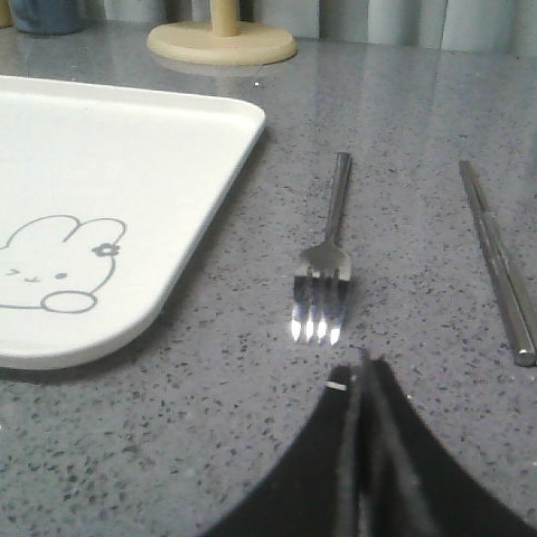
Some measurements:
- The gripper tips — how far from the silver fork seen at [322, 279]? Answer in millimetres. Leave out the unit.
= 113
